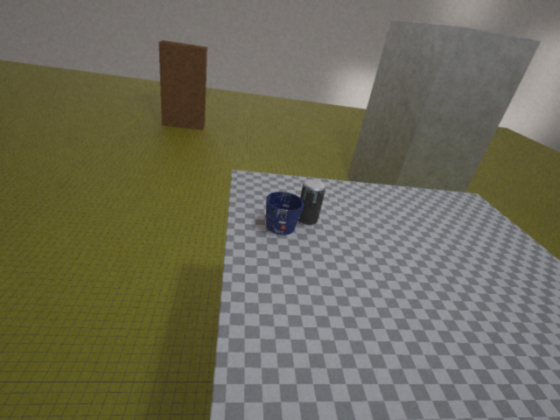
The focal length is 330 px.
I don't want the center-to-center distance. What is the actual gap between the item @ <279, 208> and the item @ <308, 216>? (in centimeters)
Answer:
1.2
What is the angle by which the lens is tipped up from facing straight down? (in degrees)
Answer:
59
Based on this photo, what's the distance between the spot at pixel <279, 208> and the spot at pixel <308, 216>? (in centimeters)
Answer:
8.7
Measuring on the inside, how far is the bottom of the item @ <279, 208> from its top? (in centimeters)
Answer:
8.3
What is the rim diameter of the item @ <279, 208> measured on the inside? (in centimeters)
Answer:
9.7
